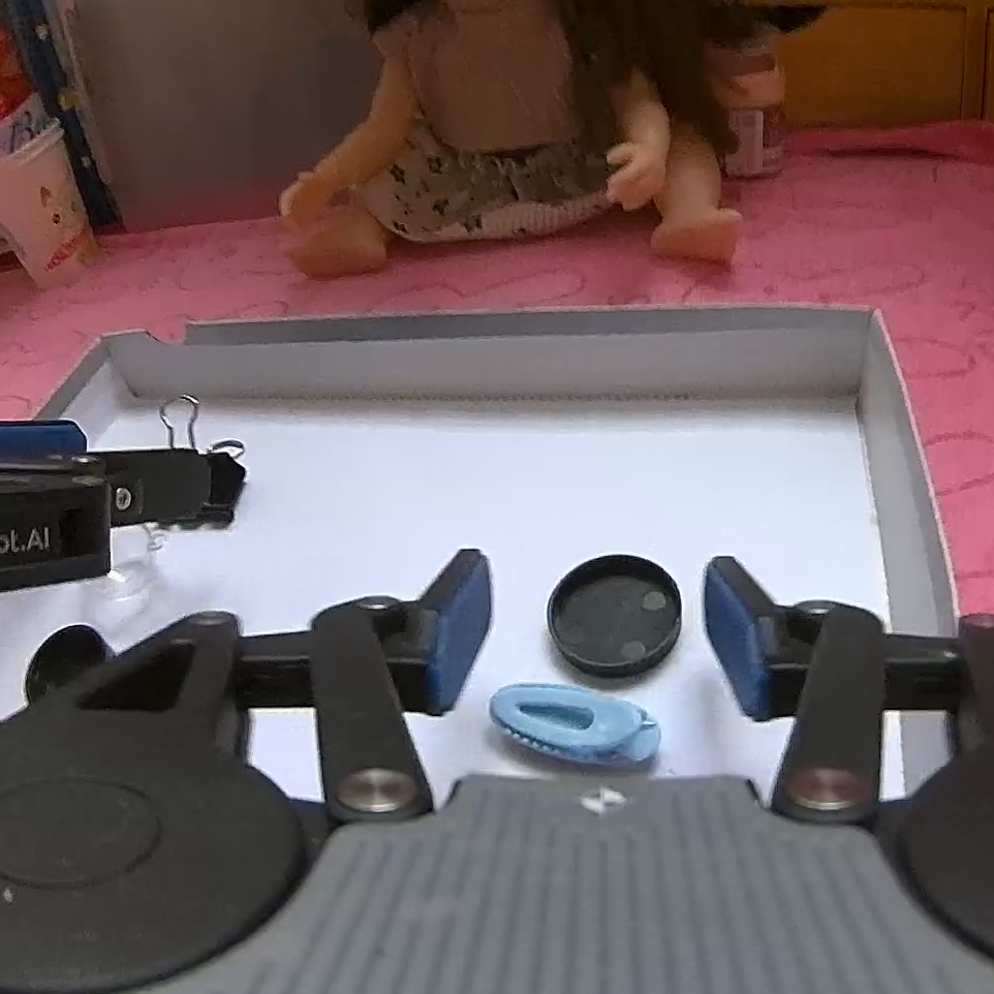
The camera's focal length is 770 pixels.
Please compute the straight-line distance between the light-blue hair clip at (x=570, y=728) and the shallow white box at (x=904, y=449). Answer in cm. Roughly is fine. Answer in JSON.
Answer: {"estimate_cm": 11}
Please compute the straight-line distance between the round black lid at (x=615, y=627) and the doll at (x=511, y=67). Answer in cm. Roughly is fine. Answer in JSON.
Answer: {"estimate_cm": 25}
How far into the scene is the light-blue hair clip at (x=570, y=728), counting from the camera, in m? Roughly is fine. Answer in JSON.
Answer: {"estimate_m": 0.16}
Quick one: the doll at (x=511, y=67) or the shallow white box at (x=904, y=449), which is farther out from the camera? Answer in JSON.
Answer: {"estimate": "doll"}
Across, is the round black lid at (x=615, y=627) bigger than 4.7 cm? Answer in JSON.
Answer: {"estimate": false}
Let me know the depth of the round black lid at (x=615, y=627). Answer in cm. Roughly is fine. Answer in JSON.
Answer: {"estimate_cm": 18}
